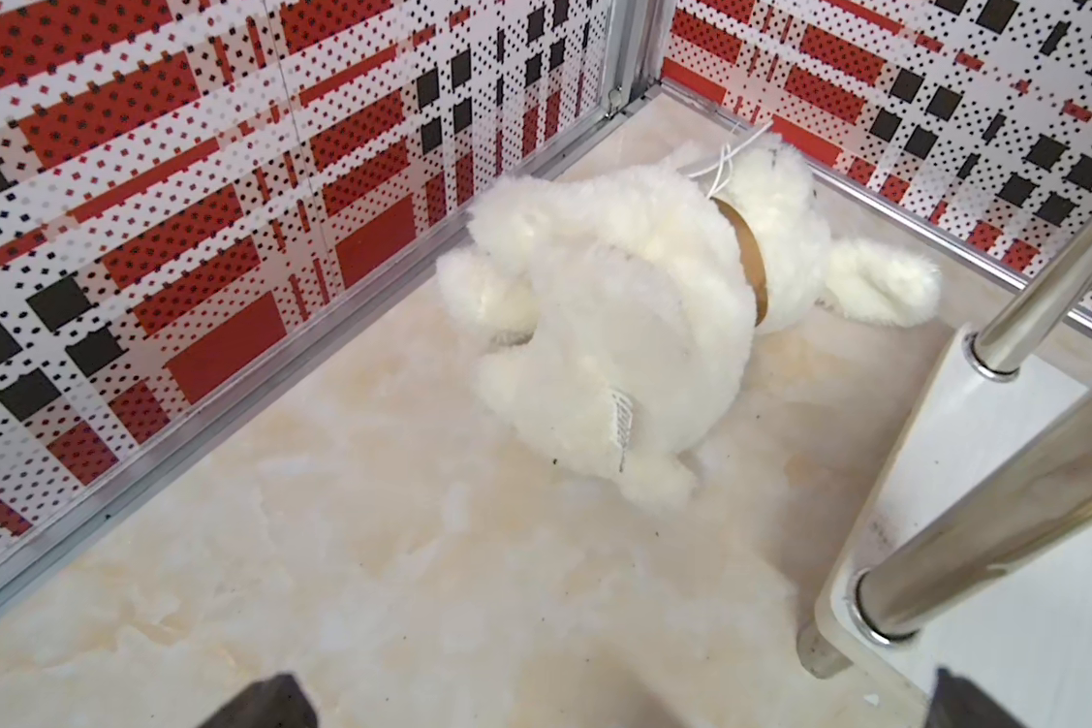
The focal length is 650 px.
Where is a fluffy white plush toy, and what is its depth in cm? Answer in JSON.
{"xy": [623, 279], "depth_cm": 27.8}
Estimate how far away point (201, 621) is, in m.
0.285
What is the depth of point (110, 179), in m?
0.282
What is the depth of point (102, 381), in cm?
32.9
